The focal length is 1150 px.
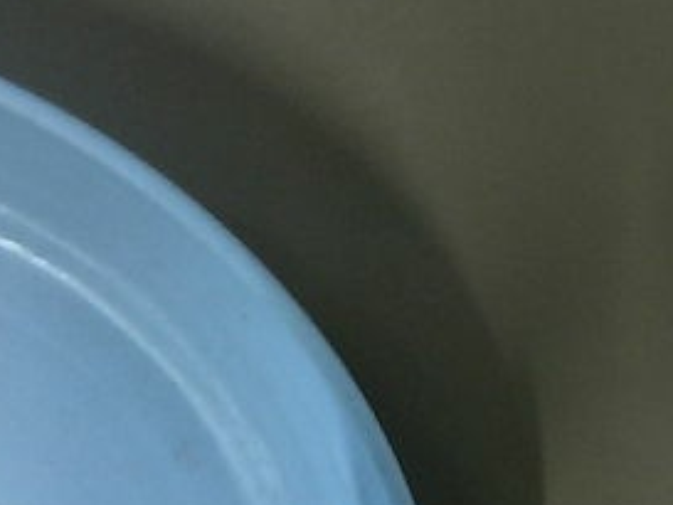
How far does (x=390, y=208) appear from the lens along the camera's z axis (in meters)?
0.17

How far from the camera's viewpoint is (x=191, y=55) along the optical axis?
0.17 meters

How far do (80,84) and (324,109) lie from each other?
0.116 feet

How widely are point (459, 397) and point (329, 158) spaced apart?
43 mm

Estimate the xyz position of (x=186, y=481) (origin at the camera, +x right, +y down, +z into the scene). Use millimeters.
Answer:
(-24, 36, 183)

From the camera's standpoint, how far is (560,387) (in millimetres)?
179

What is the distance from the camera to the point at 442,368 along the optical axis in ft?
0.59

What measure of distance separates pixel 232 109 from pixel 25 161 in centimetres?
3.1

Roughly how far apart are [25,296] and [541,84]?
82 millimetres

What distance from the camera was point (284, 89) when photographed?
6.69 inches

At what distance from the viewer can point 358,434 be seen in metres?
0.16

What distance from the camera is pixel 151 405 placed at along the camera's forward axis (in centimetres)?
17.9

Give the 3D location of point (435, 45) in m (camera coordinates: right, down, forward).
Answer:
(0.014, -0.030, 0.167)

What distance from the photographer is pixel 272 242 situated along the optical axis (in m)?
0.18

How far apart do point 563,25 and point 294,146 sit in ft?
0.14

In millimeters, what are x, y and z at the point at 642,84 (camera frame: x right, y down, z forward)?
(45, -25, 166)

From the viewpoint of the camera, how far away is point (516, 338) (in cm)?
17.8

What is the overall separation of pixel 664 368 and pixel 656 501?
2.4 cm
